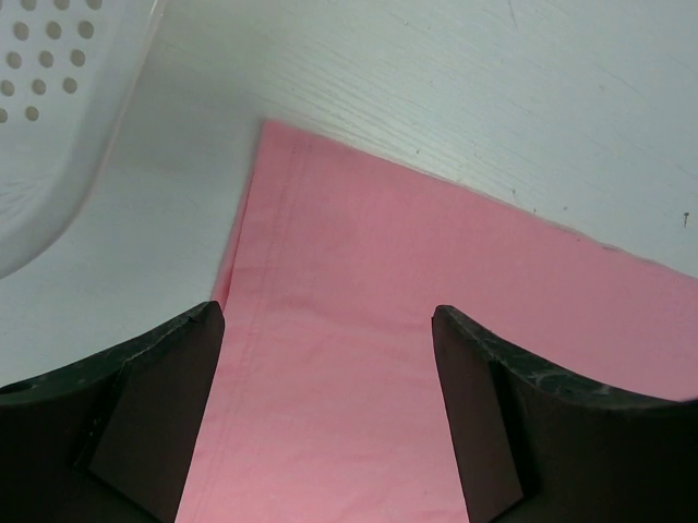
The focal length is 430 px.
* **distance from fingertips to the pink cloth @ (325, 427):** 15.8 centimetres
